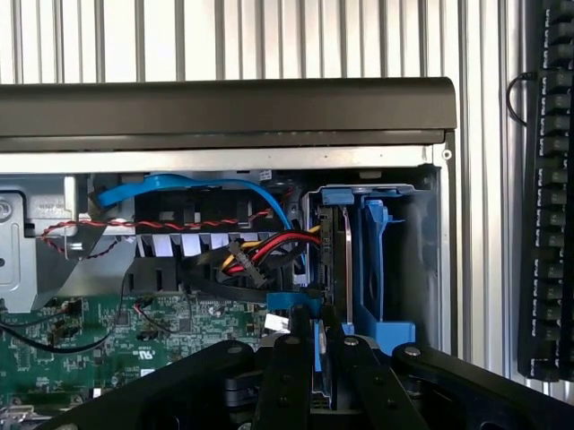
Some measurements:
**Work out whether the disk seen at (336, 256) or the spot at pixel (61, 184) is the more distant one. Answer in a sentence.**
Of the disk seen at (336, 256) and the spot at pixel (61, 184), the camera is farther from the spot at pixel (61, 184).

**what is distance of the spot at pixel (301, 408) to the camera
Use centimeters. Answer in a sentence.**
The depth of the spot at pixel (301, 408) is 7.2 centimeters.

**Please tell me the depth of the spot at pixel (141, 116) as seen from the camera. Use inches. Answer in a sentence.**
Looking through the camera, the spot at pixel (141, 116) is about 7.0 inches away.

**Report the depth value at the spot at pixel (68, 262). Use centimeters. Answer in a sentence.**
From the viewpoint of this photo, the spot at pixel (68, 262) is 28.3 centimeters away.

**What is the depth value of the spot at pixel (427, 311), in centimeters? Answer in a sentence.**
The camera is separated from the spot at pixel (427, 311) by 20.4 centimeters.

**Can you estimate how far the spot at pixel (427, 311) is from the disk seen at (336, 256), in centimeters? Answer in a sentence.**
From the disk seen at (336, 256) to the spot at pixel (427, 311) it is 6.3 centimeters.

